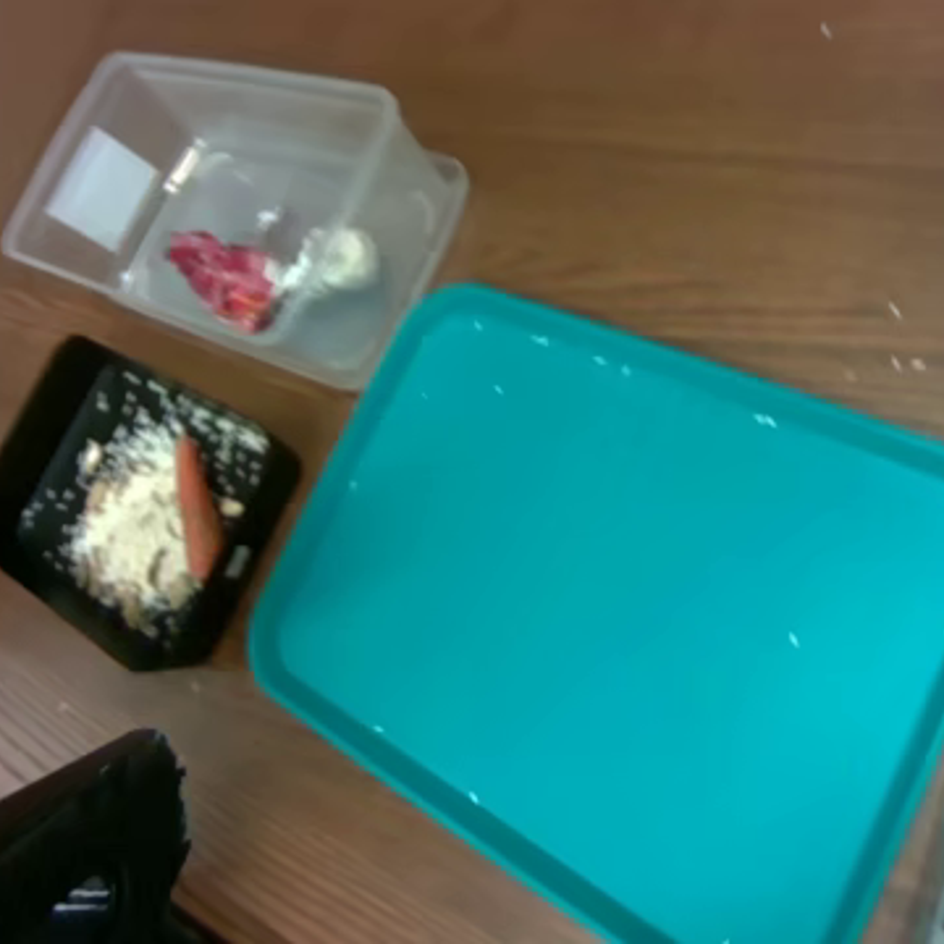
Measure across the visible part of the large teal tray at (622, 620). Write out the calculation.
True size: about 41.3 cm
Edges: (312, 496), (934, 755)
Size in pixels = sqrt((934 - 312)^2 + (755 - 496)^2) = 674 px
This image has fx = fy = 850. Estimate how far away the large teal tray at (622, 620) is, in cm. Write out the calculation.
Depth = focal length * true size / size in pixels = 850 * 41.3 / 674 = 52.1 cm
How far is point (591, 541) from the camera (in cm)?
50.9
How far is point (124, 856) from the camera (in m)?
0.083
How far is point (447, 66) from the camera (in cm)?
68.1
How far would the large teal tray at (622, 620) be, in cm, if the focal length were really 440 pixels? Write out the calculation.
Depth = focal length * true size / size in pixels = 440 * 41.3 / 674 = 27.0 cm
